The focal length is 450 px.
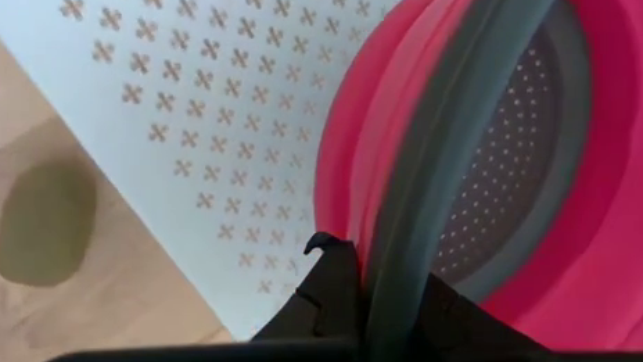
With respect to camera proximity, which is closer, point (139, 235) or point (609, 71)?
point (609, 71)

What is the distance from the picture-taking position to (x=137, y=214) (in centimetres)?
16.7

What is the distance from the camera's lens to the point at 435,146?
0.241ft

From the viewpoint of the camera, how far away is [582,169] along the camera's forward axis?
0.19 m

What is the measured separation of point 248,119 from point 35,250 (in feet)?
0.53

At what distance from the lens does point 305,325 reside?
0.06 m

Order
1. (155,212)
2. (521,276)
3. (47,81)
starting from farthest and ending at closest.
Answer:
(521,276) → (155,212) → (47,81)

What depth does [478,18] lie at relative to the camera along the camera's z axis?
0.244ft

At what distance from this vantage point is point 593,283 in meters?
0.18

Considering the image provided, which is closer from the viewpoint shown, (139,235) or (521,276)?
(521,276)

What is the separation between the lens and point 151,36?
0.504 feet

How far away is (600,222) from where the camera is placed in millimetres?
185

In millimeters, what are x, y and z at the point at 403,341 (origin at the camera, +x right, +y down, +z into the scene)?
(13, 26, 72)

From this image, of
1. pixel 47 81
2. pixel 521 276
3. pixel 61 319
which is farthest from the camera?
pixel 61 319

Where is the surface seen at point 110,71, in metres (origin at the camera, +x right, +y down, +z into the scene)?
(-0.072, -0.037, 0.151)

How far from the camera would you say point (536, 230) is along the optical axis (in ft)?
0.63

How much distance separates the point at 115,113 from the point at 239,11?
2.26 inches

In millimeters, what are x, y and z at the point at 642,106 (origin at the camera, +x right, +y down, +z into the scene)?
(125, -29, 173)

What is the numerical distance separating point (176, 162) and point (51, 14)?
62 mm

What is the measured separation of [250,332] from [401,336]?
0.456ft

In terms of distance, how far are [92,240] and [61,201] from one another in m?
0.04

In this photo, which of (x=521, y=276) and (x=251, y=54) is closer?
(x=251, y=54)
